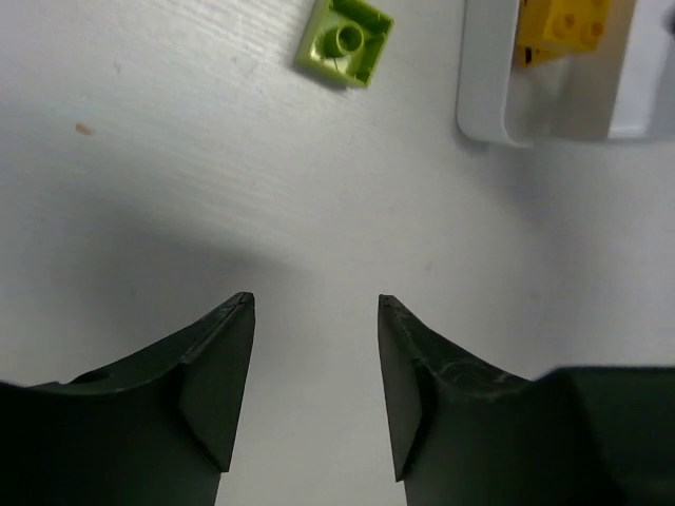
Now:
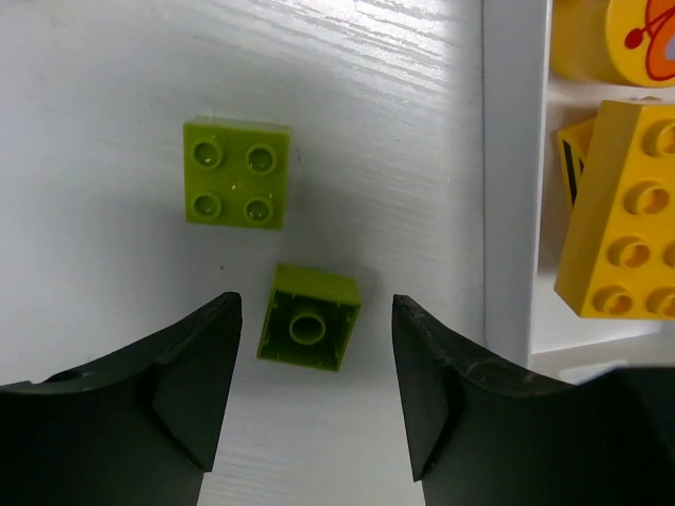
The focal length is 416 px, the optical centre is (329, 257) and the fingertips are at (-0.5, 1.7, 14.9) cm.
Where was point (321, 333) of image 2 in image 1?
[360, 42]
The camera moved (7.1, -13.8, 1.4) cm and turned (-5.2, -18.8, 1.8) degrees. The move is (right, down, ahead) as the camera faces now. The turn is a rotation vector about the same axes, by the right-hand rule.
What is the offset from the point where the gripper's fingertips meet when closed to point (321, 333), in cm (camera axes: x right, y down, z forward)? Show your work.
Same point in image 1: (360, 42)
Lens distortion: small
Without the rotation = (360, 42) rotated by (5.2, 18.8, -1.8) degrees = (504, -33)
Shift in y = -33 − 333 = -366 px
Pixels from centre = -33 − 257 = -290 px
Depth = (focal length × move down − pixels from centre × move ahead) / shift = (416 × (-13.8) − (-290) × 1.4) / (-366) = (-5740.8 − (-406)) / (-366) = -5334.8 / (-366) = 14.6 cm
Right of the camera = (x − centre x) × depth / focal length = (321 − 329) × 14.6 / 416 = -0.3 cm
Down from the camera = (y − centre y) × depth / focal length = (333 − 257) × 14.6 / 416 = 2.7 cm
From the fingertips = (right, down, depth) − fingertips = (-0.3, 2.7, 14.6) − (-0.5, 1.7, 14.9) = (0.2, 1.0, -0.3) cm
Between the fingers? yes
